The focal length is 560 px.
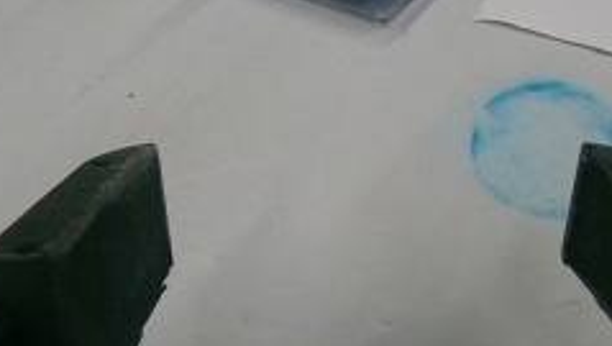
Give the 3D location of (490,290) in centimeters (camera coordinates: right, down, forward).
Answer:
(4.4, 2.8, 12.9)

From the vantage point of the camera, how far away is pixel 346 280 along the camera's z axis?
0.140 m

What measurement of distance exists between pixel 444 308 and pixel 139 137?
11.9 centimetres

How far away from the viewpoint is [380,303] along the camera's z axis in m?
0.134

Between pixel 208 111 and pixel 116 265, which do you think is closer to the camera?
pixel 116 265

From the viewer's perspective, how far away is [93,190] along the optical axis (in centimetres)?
8.6

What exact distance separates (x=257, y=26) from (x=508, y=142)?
10.9cm

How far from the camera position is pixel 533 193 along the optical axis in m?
0.143

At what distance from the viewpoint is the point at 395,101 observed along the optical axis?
6.93 inches

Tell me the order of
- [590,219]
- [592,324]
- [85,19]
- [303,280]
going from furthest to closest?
1. [85,19]
2. [303,280]
3. [592,324]
4. [590,219]

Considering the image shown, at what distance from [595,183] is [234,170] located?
109 mm

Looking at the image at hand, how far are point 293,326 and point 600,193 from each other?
78 mm

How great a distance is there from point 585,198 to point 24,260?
0.285 ft

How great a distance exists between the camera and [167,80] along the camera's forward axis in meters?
0.210

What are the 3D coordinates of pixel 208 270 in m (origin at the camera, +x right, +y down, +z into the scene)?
(-0.026, 0.027, 0.153)

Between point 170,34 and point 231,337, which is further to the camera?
point 170,34

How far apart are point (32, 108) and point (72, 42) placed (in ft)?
0.126

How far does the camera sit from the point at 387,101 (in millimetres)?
177

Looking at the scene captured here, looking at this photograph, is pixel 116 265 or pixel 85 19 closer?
pixel 116 265

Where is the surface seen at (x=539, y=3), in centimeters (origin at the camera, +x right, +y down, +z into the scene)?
(8.0, -5.7, 18.9)

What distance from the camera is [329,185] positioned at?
0.529 ft

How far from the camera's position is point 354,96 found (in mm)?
182

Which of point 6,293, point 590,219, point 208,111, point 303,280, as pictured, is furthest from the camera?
point 208,111
